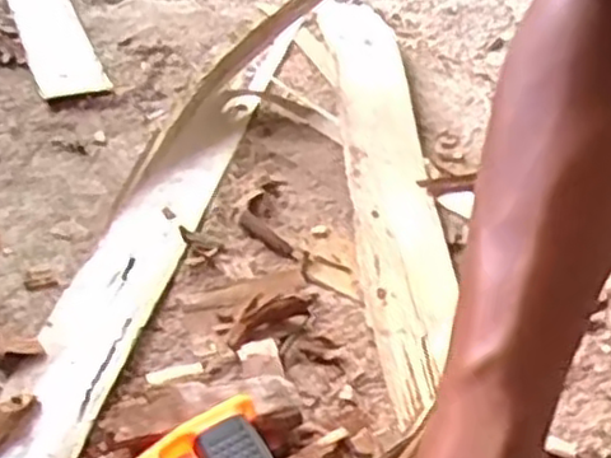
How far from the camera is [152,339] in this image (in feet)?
1.890

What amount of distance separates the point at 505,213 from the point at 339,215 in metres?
0.315

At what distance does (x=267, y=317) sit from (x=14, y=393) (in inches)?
6.85

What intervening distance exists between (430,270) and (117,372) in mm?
242

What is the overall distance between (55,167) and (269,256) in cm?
19.3

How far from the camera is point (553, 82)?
0.381 m

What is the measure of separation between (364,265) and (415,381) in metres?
0.107

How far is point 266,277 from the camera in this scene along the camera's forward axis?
2.047 feet

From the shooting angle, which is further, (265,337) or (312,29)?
(312,29)

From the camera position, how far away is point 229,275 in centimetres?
62.8

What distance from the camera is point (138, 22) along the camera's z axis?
87.2 cm

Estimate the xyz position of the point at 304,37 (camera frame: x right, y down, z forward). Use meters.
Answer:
(-0.002, -0.191, 0.877)

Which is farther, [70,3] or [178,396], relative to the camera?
[70,3]

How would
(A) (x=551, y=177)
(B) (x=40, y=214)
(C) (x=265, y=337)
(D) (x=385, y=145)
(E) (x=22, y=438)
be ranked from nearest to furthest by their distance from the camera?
1. (A) (x=551, y=177)
2. (E) (x=22, y=438)
3. (C) (x=265, y=337)
4. (B) (x=40, y=214)
5. (D) (x=385, y=145)

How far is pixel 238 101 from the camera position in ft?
2.498

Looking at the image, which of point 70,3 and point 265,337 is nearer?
point 265,337

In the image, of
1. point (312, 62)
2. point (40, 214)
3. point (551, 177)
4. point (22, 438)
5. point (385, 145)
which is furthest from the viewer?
point (312, 62)

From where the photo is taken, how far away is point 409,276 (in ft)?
2.111

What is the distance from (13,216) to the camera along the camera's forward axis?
644mm

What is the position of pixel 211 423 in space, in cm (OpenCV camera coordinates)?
(-5.3, 11.0, 48.5)

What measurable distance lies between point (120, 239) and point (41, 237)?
0.199 ft

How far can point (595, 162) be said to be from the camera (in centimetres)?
37.2

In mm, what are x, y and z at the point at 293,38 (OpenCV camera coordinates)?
(-13, -187, 866)
